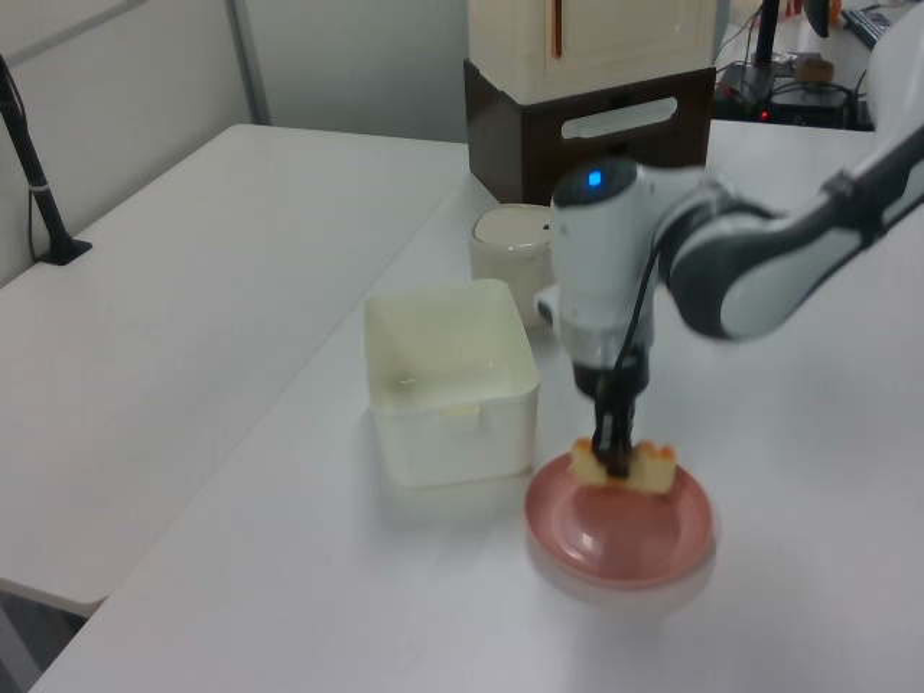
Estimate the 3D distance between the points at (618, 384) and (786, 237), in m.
0.22
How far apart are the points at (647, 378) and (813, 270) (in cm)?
21.3
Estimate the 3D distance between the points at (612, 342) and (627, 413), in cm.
11.4
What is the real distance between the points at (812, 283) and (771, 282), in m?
0.04
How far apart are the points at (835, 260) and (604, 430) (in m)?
0.27
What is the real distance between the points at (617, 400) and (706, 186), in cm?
21.7
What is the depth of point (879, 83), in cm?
69.6
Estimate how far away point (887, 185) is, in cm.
66.0
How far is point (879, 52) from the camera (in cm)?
70.6
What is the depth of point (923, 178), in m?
0.67
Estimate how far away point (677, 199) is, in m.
0.74
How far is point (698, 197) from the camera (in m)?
0.73
